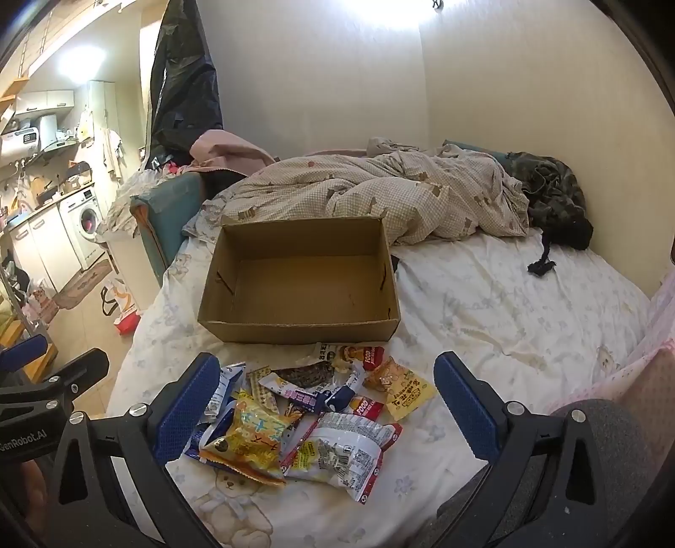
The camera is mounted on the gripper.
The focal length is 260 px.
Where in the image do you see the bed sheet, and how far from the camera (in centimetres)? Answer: (507, 320), 37 cm
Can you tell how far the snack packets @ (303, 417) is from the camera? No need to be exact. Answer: About 29 cm from the camera.
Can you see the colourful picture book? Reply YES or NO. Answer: NO
